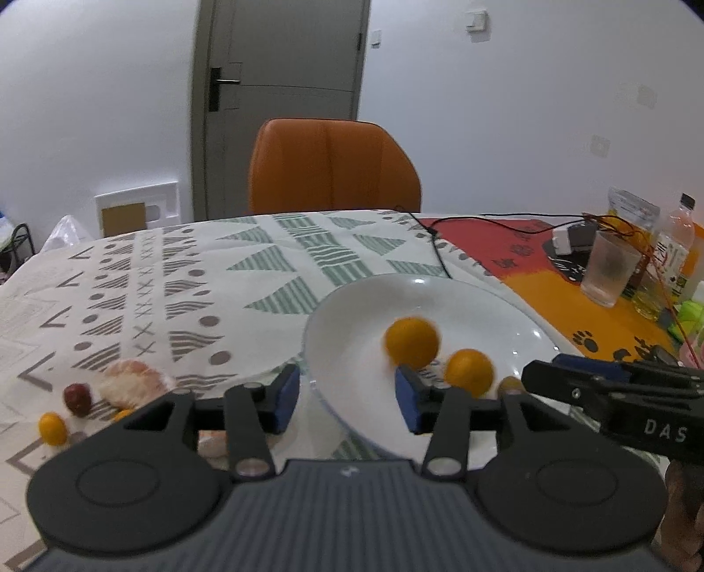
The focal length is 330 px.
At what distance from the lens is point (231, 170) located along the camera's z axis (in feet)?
4.933

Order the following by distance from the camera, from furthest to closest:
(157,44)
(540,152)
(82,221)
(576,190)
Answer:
(82,221) > (157,44) > (540,152) > (576,190)

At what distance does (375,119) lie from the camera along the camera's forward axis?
4.876 ft

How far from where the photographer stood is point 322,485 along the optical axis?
0.177 ft

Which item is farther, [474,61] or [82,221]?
[82,221]

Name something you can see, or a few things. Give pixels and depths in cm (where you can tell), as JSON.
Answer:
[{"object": "dark red fruit", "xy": [78, 399], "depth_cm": 16.2}, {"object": "peeled fruit", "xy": [131, 383], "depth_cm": 18.7}, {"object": "white plate", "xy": [484, 304], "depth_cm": 29.1}, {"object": "glass", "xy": [610, 275]}, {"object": "small yellow fruit", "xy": [52, 428]}, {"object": "orange chair", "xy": [334, 166], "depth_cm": 80.2}]

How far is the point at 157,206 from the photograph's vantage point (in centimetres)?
139.5

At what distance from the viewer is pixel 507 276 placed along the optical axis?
0.436 m

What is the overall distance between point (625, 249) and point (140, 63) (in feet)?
5.999

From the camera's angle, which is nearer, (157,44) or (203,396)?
(203,396)

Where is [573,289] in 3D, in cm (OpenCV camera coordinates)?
(35.8, -0.6, 43.3)

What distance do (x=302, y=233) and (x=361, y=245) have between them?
8.5 cm

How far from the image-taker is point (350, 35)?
53.13 inches

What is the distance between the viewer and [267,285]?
0.334 metres

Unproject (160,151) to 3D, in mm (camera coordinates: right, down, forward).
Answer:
(-916, -692, 1288)

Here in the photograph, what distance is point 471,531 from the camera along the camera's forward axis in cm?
4.0

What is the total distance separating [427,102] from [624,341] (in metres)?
1.166

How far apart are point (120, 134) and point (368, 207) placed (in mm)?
1297
